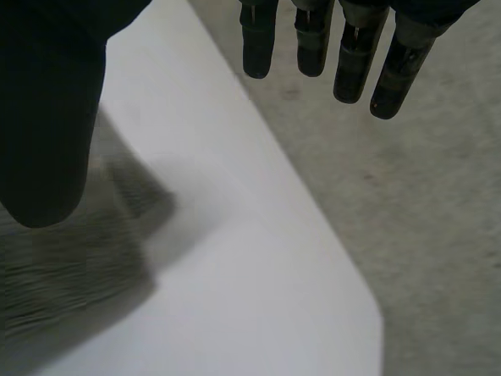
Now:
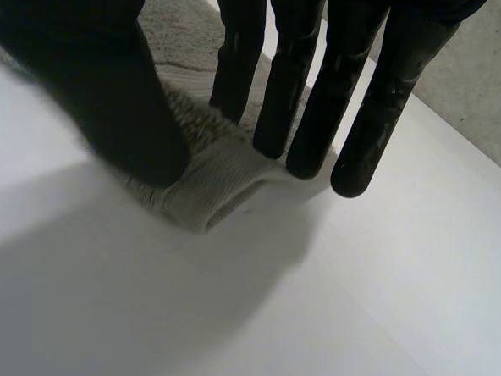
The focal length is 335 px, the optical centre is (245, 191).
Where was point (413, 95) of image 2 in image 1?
[281, 161]
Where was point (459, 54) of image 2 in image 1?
[325, 138]
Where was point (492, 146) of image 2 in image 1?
[332, 225]
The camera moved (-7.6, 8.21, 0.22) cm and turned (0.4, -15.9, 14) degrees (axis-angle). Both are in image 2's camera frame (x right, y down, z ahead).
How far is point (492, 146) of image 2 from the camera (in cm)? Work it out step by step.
In image 1: (332, 225)
Lens distortion: small
With the camera's turn undone = (332, 225) rotated by (-0.4, 15.9, -14) degrees = (448, 195)
Shift in y = 195 - 146 = 49 px
Pixels from centre = 195 - 191 = 4 px
Depth = (focal length * move down - pixels from centre * move ahead) / shift = (335 * 8.21 - 4 * 0.22) / 49 = (2750.35 - 0.88) / 49 = 2749.47 / 49 = 56.1 cm
